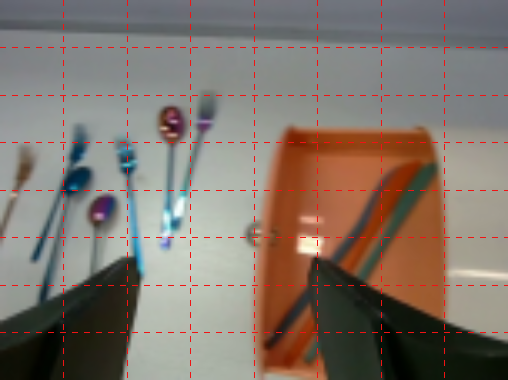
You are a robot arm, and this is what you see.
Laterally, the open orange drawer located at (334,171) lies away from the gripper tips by 9.2cm to the right.
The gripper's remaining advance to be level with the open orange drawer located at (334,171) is 16.4cm.
